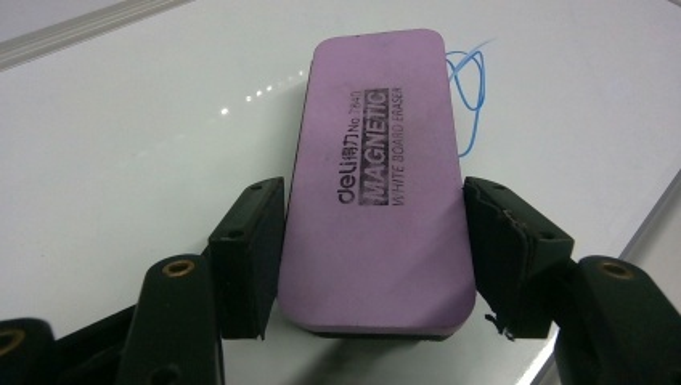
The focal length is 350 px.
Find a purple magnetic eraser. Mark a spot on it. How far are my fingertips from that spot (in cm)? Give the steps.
Where the fingertips would meet: at (370, 215), depth ≈ 11.4 cm
Purple magnetic eraser: at (376, 273), depth ≈ 8.6 cm
Forward = object depth − fingertip depth = 8.6 − 11.4 = -2.8 cm
Right of the fingertips ≈ -0.1 cm
Down from the fingertips ≈ 1.2 cm
Distance = √(forward² + right² + down²) = √((-2.8)² + (-0.1)² + 1.2²) = 3.0 cm
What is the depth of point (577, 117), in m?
0.173
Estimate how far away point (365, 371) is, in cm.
10.9
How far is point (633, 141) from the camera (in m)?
0.169
